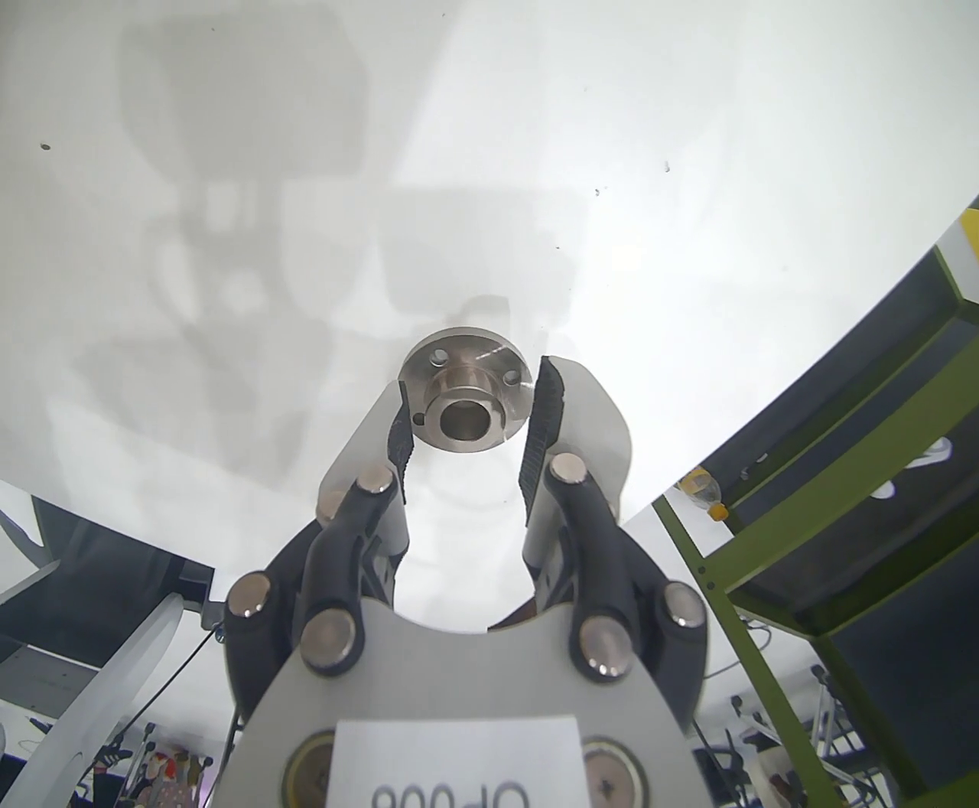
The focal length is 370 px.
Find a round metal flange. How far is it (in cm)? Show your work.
Location: (465, 383)
Edges: (450, 328), (485, 450)
Apparent size = √((485 - 450)² + (450 - 328)²) = 127 px
True size ≈ 4.6 cm
Depth = focal length × true size / apparent size = 370 × 4.6 / 127 = 13.4 cm
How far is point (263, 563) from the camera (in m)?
0.21
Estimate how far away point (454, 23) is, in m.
0.09
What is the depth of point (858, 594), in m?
0.59
